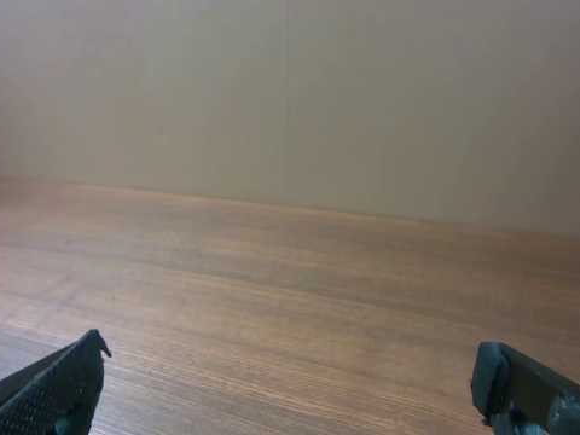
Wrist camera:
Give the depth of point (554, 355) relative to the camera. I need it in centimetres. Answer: 34.3 centimeters
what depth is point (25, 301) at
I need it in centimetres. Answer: 43.7 centimeters
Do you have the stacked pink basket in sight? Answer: nope
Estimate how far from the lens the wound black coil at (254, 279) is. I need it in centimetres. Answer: This image doesn't seem to have a wound black coil in it.
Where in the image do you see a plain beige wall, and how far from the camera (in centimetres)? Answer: (299, 97), 59.4 centimeters
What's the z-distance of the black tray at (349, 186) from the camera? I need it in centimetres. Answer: I don't see the black tray anywhere in the frame.
